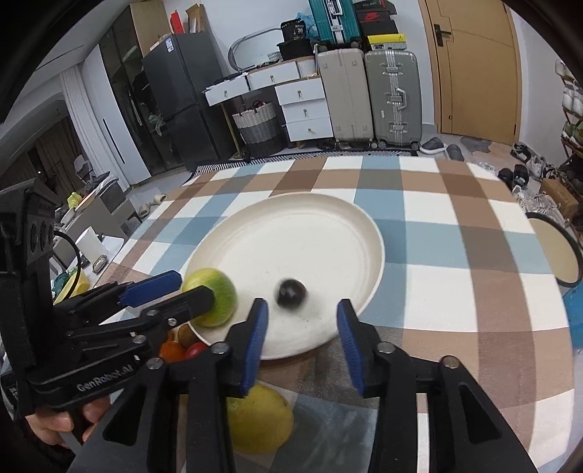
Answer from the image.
**Question:** For a 6 cm opening, is the small dark fruit located at <290, 293> narrow enough? (yes/no)
**Answer:** Yes.

**Question:** How far does the small dark fruit located at <290, 293> sit from the yellow fruit located at <258, 418>?
**Answer:** 10.9 cm.

